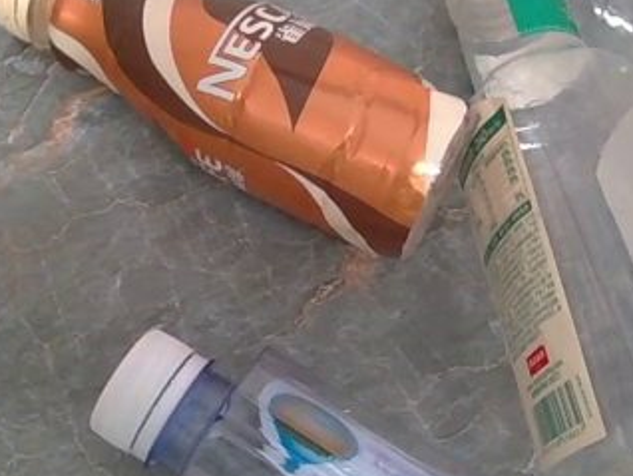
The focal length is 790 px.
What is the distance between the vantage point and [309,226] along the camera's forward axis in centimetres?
27.3

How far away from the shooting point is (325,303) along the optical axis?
0.854 ft

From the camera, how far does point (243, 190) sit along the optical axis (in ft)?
0.833

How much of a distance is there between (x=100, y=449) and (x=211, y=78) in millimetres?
112

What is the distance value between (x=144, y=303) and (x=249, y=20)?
0.303 feet

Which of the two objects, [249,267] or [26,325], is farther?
[249,267]

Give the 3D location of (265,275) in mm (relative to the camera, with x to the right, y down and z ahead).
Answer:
(-17, 13, 260)

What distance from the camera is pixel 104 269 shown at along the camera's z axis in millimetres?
248

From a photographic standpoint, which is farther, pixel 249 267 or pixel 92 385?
pixel 249 267

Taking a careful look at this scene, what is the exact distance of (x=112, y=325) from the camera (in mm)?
240

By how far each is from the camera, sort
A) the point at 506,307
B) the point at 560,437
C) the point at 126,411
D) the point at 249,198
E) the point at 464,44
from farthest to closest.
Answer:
the point at 464,44 → the point at 249,198 → the point at 506,307 → the point at 560,437 → the point at 126,411

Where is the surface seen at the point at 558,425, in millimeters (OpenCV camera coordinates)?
(66, 52, 215)

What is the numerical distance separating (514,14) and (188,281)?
146mm

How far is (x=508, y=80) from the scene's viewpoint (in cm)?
25.9

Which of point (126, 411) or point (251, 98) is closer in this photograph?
point (126, 411)

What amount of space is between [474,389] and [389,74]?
4.18 inches

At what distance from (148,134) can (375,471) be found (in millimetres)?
147

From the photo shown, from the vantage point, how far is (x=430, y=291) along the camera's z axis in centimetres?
27.2

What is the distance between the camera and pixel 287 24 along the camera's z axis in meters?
0.235

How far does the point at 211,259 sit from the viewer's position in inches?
10.16

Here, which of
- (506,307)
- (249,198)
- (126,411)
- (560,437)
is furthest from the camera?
(249,198)

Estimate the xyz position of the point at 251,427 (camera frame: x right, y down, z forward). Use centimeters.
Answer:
(-1.5, 4.5, 18.3)

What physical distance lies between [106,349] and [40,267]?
1.35 inches
